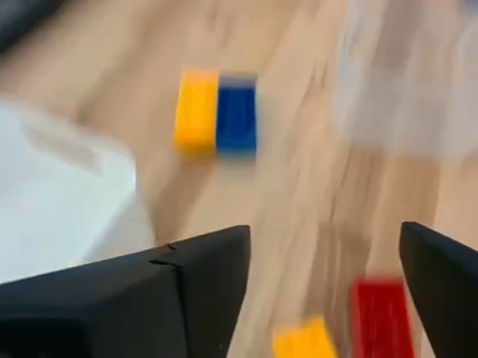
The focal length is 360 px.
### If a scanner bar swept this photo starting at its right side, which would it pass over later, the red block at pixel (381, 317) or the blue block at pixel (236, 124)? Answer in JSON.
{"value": "the blue block"}

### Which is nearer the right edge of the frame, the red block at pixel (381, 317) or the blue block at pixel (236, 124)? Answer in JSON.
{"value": "the red block"}

